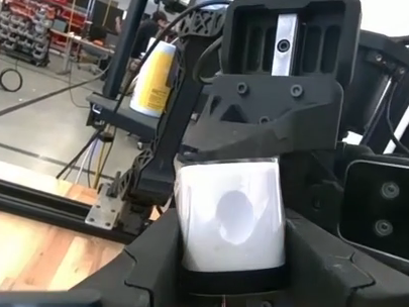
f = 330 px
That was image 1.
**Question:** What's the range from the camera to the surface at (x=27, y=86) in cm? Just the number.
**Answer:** 416.9

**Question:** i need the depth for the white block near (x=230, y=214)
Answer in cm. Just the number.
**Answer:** 8.8

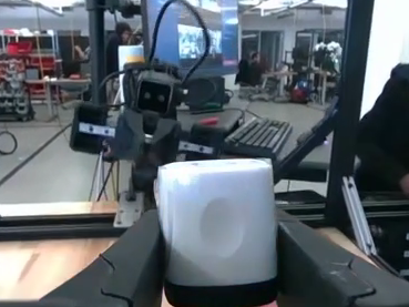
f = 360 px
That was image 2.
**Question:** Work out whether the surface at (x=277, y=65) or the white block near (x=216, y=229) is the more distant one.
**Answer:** surface at (x=277, y=65)

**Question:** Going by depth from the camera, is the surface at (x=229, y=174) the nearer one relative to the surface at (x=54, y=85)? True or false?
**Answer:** true

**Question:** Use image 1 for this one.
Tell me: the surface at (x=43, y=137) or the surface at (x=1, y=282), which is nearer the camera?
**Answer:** surface at (x=1, y=282)

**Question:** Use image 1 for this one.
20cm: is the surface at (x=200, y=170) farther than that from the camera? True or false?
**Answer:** false

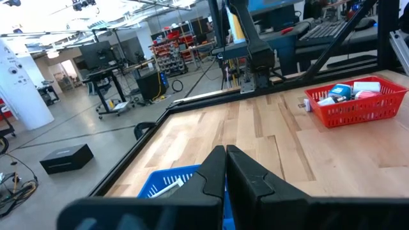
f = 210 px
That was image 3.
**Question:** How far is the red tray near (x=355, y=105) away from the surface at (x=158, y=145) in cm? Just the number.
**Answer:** 47.2

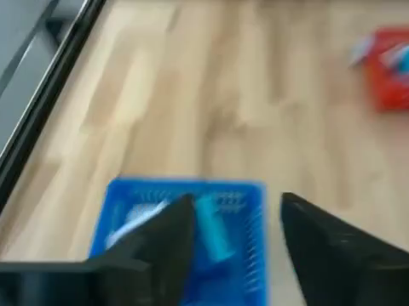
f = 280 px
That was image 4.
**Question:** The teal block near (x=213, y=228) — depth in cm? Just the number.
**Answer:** 25.3

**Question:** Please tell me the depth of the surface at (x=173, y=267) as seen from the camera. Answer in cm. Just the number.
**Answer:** 7.3

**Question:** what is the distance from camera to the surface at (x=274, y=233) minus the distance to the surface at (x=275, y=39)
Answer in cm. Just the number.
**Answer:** -16.0

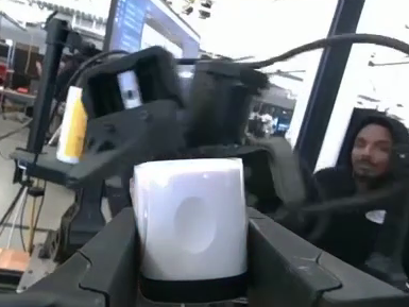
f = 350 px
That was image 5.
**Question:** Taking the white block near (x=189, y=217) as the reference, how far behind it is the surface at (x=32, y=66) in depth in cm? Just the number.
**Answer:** 437.1

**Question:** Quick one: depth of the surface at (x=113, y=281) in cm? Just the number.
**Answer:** 6.1

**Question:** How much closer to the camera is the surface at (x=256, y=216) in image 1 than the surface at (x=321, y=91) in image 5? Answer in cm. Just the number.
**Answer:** 53.0

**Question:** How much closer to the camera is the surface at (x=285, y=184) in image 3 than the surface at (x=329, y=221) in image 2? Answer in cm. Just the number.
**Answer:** 66.6

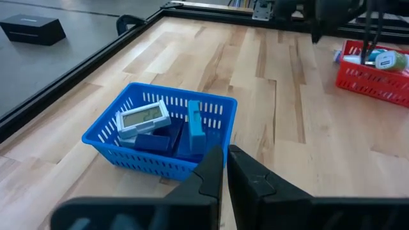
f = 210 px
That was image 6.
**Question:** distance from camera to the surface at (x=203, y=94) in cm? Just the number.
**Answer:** 27.7

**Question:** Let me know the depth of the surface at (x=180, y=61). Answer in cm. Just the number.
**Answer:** 45.6

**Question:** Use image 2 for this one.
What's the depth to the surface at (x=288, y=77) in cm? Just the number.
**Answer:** 499.4

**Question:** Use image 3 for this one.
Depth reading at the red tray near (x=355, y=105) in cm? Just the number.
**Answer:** 39.2

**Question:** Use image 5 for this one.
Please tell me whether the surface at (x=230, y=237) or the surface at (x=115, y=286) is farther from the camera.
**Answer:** surface at (x=230, y=237)

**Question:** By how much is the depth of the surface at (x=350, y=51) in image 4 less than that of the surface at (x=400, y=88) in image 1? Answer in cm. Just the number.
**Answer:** 12.3

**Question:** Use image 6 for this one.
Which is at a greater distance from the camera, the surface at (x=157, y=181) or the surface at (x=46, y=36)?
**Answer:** surface at (x=46, y=36)

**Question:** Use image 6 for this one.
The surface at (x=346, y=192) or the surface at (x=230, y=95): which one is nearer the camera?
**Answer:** surface at (x=346, y=192)

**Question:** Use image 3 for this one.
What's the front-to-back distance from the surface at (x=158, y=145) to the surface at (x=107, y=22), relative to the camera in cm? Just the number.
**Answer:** 409.7

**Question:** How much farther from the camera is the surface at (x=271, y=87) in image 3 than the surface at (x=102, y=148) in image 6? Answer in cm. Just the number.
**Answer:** 48.1

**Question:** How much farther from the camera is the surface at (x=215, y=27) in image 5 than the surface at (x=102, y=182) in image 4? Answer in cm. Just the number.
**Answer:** 425.0

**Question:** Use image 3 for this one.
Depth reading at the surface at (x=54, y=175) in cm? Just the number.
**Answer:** 252.9

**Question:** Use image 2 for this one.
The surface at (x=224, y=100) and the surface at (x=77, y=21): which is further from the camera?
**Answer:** surface at (x=77, y=21)

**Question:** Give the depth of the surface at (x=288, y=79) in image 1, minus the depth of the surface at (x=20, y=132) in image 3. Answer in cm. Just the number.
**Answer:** -454.0

